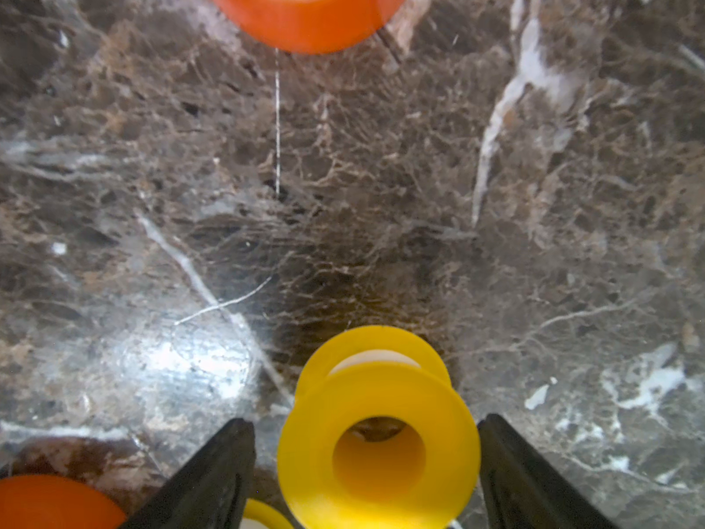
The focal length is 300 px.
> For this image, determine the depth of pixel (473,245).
0.099 meters
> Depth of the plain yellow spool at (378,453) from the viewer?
0.104 meters
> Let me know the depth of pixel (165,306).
0.101 meters
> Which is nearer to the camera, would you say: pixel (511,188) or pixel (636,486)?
pixel (511,188)
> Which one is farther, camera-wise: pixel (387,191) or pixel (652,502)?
pixel (652,502)
